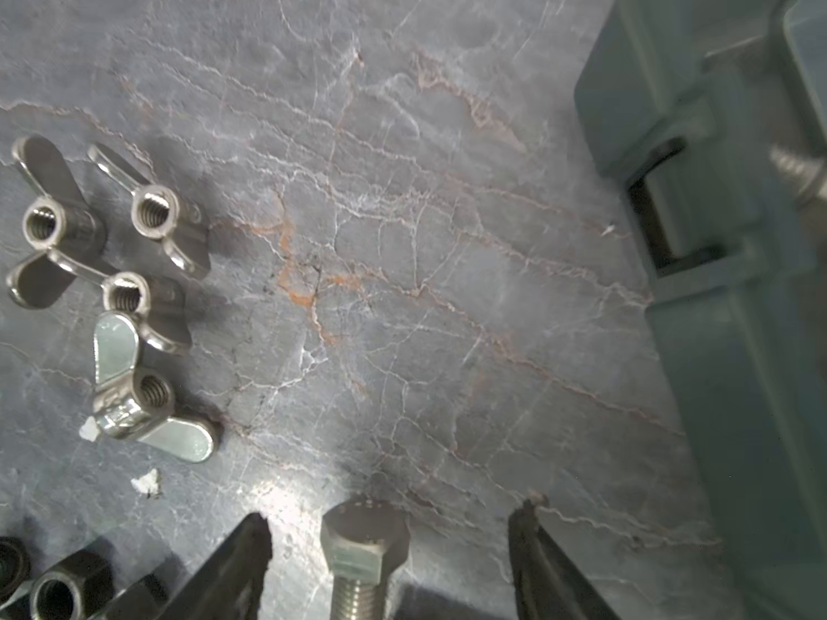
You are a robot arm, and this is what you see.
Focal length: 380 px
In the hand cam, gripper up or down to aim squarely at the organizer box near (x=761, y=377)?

up

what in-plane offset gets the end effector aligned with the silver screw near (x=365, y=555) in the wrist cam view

4 millimeters to the left; 6 millimeters down

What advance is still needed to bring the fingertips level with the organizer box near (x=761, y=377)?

5 millimeters

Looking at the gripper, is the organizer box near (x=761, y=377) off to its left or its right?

right

